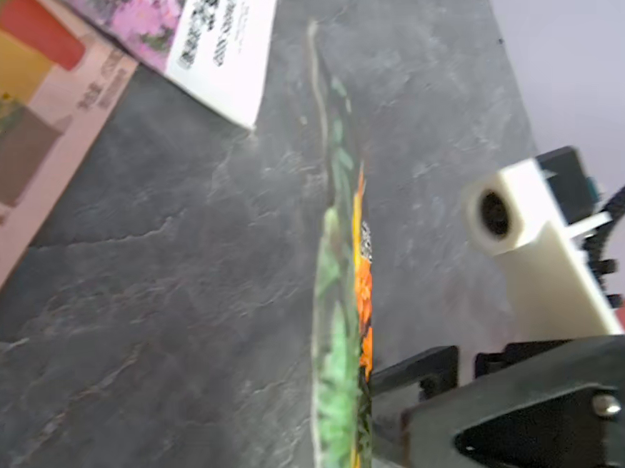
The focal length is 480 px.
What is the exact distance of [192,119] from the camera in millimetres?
207

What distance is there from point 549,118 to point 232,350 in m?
0.464

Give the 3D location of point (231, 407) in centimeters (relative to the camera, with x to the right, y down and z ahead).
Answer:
(-3.1, 6.3, 17.9)

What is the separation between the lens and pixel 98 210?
16.8 centimetres

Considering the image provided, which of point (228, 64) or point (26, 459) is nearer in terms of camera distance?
point (26, 459)

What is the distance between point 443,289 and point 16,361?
0.240 meters

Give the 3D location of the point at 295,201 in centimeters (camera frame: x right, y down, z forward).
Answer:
(-0.8, -1.3, 23.5)

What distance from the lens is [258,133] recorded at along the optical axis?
0.757 ft

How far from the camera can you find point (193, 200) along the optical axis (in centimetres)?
19.5

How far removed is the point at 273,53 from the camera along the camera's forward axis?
0.253 meters

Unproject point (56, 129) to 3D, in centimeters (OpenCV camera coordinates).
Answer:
(-8.2, -3.0, 16.4)

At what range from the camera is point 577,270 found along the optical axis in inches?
7.40

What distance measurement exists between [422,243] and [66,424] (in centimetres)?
22.3

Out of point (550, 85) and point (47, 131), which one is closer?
point (47, 131)

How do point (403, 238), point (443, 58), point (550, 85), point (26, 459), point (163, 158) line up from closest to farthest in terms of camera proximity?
point (26, 459) → point (163, 158) → point (403, 238) → point (443, 58) → point (550, 85)

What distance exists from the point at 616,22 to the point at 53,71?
0.509m

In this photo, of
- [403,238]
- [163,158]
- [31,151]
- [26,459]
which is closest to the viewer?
[26,459]

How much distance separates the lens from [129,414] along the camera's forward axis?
0.153 m

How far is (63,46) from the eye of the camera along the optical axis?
17.5 centimetres

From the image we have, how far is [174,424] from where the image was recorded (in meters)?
0.162

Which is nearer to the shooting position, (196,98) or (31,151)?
(31,151)

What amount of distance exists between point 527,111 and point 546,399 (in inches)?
18.24

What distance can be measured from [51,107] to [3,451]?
100mm
